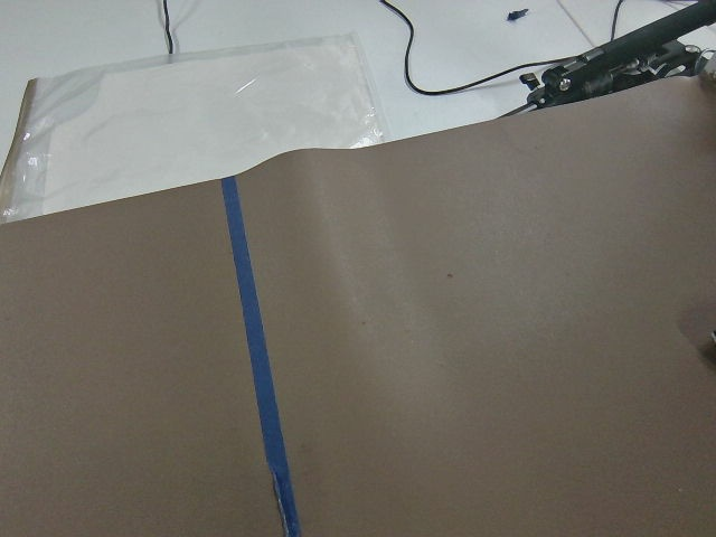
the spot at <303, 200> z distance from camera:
34.9 cm
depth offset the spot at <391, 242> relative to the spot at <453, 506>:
7.9 cm
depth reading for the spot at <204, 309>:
31.1 cm
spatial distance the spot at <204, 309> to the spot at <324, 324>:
7.4 cm
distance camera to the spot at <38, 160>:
51.8 cm
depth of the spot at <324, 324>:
30.3 cm
